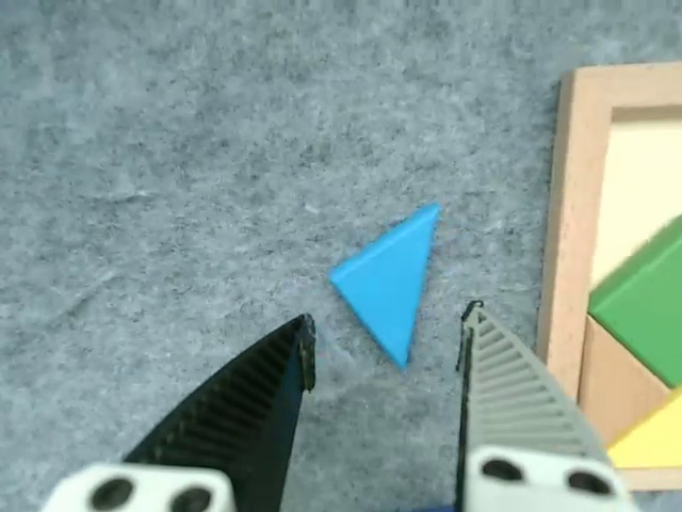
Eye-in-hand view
depth of the surface at (323, 380) (millimeters): 145
range offset the surface at (275, 275) behind the surface at (485, 15) (millimeters): 21
dist the surface at (555, 307) to the surface at (275, 275) (millimeters): 76
measured distance the surface at (323, 380) to the surface at (485, 15) (millimeters): 107
point-to-point distance the surface at (463, 44)–the surface at (281, 159) (millimeters): 53
estimated depth of the surface at (463, 44) (millimeters): 117
range to the surface at (59, 194) (millimeters): 132
